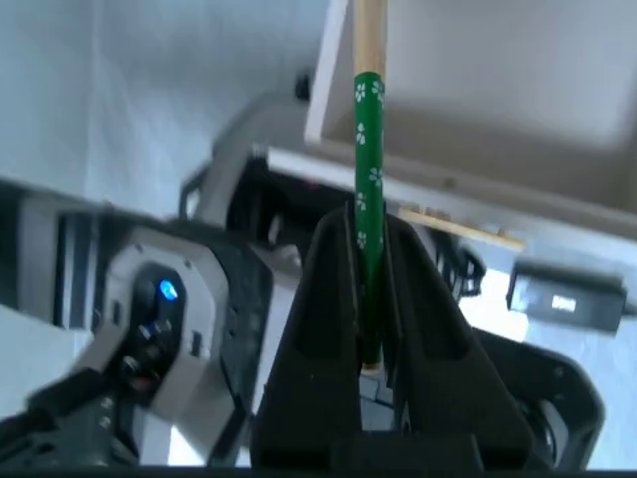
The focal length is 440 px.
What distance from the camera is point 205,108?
103.4 centimetres

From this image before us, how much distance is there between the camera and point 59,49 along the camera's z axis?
105.6cm

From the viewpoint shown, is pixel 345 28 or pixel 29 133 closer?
pixel 345 28

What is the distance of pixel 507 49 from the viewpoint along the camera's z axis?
1.615ft

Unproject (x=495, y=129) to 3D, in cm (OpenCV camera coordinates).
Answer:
(21.4, -13.2, 51.8)

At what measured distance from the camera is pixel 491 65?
50.2 cm

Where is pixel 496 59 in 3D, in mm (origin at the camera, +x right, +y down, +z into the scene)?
(209, -210, 498)

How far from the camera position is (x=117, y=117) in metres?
1.147

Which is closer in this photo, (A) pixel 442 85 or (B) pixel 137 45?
(A) pixel 442 85

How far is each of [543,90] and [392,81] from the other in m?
0.177

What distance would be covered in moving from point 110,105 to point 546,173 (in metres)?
1.062

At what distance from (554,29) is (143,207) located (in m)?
1.070

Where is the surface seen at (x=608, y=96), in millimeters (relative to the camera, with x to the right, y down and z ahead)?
(321, -158, 467)

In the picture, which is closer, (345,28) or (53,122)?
(345,28)

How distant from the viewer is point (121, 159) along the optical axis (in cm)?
119.1

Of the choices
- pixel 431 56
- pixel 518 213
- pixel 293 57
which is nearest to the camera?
pixel 518 213

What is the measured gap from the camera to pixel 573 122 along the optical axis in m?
0.485

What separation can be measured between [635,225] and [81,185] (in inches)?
51.32

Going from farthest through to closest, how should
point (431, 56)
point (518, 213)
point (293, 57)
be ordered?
1. point (293, 57)
2. point (431, 56)
3. point (518, 213)

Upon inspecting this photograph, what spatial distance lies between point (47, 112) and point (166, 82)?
31.4cm

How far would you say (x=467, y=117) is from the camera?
20.69 inches

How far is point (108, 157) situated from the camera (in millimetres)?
1206

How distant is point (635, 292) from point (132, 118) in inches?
46.72
